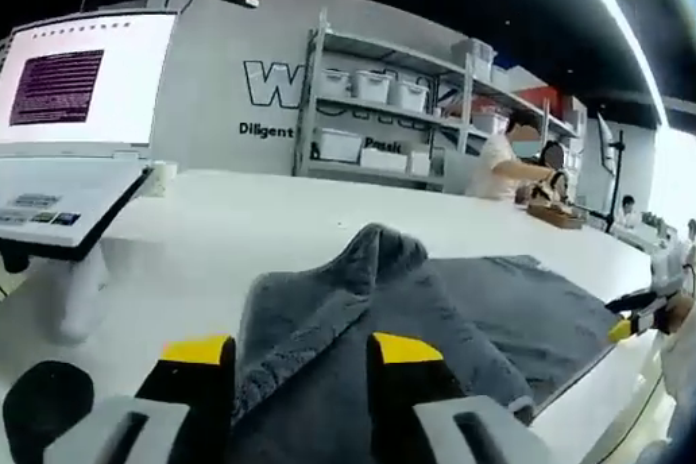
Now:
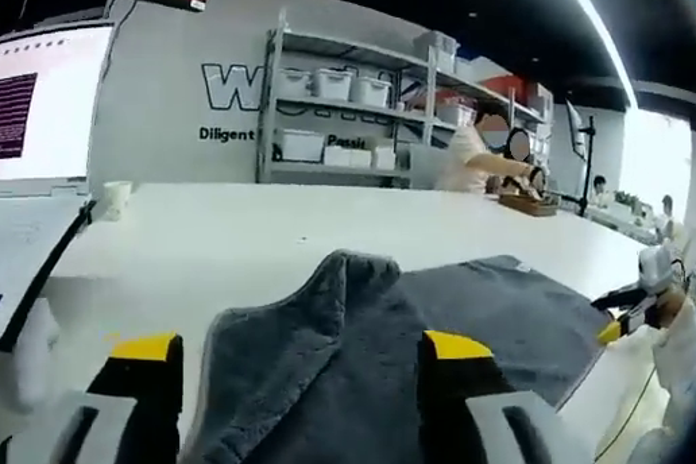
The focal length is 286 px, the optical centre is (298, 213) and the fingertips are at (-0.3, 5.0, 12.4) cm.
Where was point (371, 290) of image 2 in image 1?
[400, 265]
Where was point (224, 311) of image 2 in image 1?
[265, 273]
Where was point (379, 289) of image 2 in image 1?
[407, 266]
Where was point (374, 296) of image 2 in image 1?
[401, 271]
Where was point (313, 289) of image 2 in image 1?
[349, 257]
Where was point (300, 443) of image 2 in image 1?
[331, 377]
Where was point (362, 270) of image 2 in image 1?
[393, 245]
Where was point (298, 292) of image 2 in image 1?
[334, 260]
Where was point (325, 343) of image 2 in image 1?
[356, 300]
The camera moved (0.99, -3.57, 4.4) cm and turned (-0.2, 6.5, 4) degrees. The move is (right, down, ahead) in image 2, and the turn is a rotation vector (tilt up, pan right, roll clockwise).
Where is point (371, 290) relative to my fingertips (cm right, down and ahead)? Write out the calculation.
Same point in image 1: (400, 265)
Lens distortion: small
Without the rotation = (400, 265) rotated by (0.2, -6.5, -4) degrees = (368, 256)
Shift in y = 256 - 290 = -34 px
Pixels from centre = 256 - 213 = 43 px
Depth = (focal length × move down - pixels from centre × move ahead) / shift = (286 × (-3.57) - 43 × 4.4) / (-34) = (-1021.02 - 189.2) / (-34) = -1210.22 / (-34) = 35.6 cm
Right of the camera ≈ 9.6 cm
Down from the camera ≈ 10.1 cm
From the fingertips = (right, down, depth) - fingertips = (9.6, 10.1, 35.6) - (-0.3, 5.0, 12.4) = (9.9, 5.1, 23.2) cm
Would the fingertips close on that exact spot? no
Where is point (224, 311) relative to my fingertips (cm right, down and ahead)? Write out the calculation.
Same point in image 1: (265, 273)
Lens distortion: too large to triangulate
Depth ≈ 32.0 cm
Right of the camera ≈ -8.9 cm
Down from the camera ≈ 11.8 cm
From the fingertips = (right, down, depth) - fingertips = (-8.9, 11.8, 32.0) - (-0.3, 5.0, 12.4) = (-8.6, 6.8, 19.6) cm
Would the fingertips close on that exact spot? no
